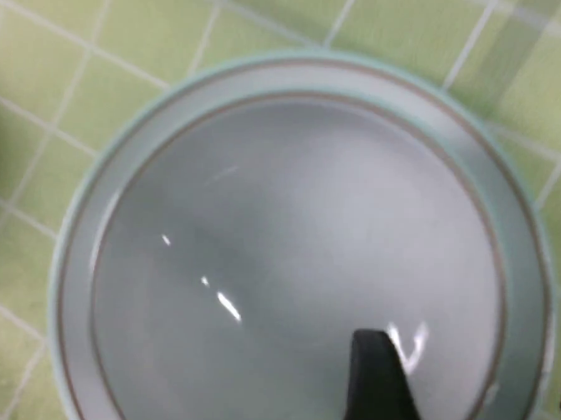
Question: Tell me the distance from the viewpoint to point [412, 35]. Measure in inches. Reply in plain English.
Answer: In camera coordinates, point [412, 35] has a depth of 8.0 in.

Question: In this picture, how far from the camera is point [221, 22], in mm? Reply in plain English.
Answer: Along the camera's viewing axis, point [221, 22] is 222 mm out.

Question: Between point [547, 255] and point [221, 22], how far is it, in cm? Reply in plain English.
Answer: The distance from point [221, 22] to point [547, 255] is 14.4 cm.

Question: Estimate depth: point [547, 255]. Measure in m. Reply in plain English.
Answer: The distance from the camera to point [547, 255] is 0.178 m.

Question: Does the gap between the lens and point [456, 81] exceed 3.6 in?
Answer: yes

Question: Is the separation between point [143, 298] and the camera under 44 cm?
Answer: yes

